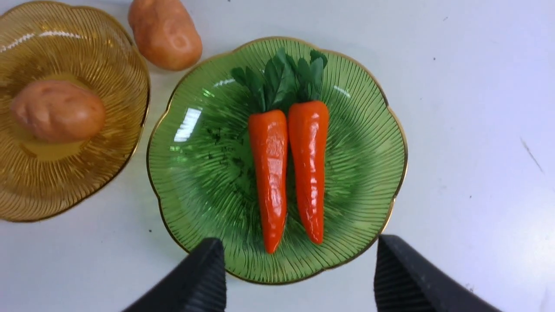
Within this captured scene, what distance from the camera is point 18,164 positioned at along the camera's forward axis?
1.424 ft

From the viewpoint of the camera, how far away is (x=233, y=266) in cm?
36.5

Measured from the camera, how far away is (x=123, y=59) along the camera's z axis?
17.09 inches

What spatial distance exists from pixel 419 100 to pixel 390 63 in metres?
0.05

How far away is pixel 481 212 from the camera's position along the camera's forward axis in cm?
39.6

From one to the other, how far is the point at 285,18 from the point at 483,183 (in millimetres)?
281

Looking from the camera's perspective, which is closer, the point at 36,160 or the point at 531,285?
the point at 531,285

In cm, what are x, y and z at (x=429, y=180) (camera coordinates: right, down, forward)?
(14.8, 1.7, 40.7)

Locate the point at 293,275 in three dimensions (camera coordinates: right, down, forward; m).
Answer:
(0.007, 0.103, 0.362)

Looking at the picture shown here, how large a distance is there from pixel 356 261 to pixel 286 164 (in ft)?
0.39

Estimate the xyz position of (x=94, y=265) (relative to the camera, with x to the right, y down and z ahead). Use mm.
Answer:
(-196, 106, 407)

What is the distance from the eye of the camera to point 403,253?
0.10 m

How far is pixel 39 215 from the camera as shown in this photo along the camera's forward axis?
39.6 centimetres

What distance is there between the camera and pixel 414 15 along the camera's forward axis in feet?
1.46

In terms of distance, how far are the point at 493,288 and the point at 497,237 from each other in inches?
1.94

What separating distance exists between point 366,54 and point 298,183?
171 mm

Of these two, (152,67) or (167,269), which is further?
(152,67)

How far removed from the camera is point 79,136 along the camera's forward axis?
1.294 feet

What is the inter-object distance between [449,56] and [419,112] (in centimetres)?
7.2

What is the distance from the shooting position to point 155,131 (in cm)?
39.2

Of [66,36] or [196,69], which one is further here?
[66,36]
